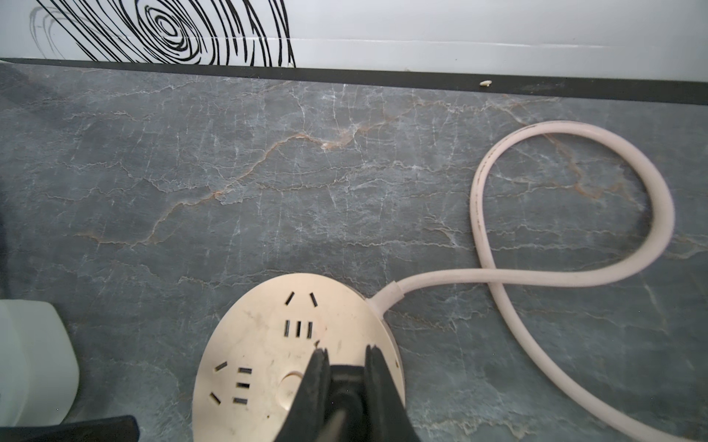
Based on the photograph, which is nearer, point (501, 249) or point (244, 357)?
point (244, 357)

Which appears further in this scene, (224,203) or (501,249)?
(224,203)

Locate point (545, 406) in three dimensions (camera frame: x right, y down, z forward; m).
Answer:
(0.100, 0.088, 0.124)

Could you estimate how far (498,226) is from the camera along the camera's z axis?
0.514 feet

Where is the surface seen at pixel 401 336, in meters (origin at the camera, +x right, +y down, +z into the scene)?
(0.033, 0.064, 0.146)

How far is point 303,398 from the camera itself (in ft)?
0.222

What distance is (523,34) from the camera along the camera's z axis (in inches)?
7.42

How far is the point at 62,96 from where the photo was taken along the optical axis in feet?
0.951

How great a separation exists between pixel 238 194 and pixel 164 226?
0.220 ft

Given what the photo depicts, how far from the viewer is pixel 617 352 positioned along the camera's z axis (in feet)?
0.414

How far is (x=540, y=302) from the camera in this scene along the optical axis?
0.457ft

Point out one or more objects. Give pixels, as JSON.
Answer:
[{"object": "black plug", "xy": [345, 386]}]

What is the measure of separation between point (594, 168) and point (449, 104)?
10.0 centimetres

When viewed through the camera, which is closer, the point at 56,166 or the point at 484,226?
the point at 484,226

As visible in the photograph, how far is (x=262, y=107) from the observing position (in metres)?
0.227

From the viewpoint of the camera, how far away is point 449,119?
187mm

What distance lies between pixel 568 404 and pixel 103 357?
0.289m
